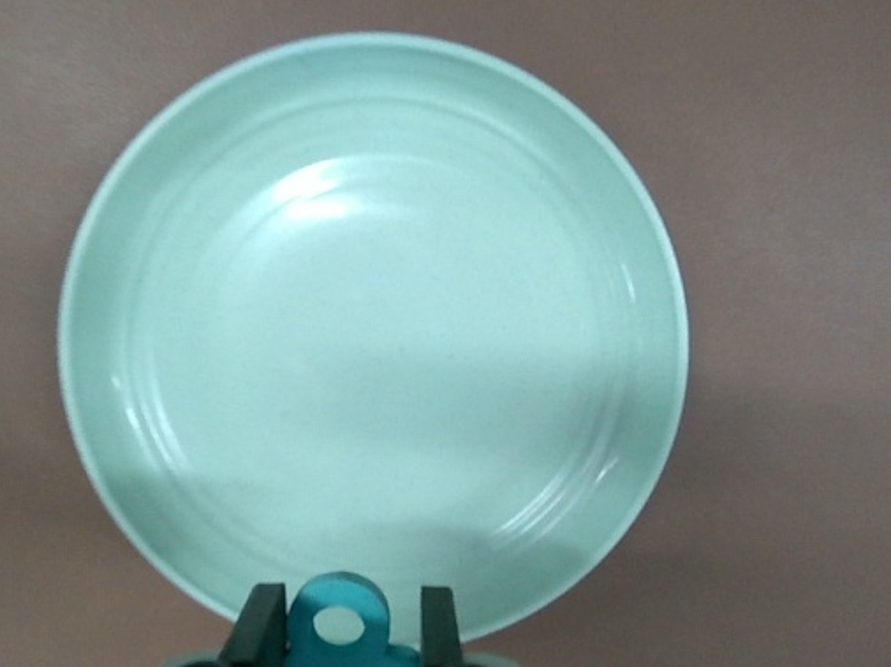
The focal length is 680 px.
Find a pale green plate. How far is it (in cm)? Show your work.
Position in the image: (374, 310)
Edge pixels: (64, 290), (683, 377)
Span in pixels = √((683 - 64)² + (377 - 290)²) = 625 px
True span ≈ 19.7 cm
Distance from the camera = focal length · true span / span in pixels = 680 · 19.7 / 625 = 21.4 cm
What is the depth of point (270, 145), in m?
0.219
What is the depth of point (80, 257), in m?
0.208
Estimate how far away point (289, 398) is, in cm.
24.0
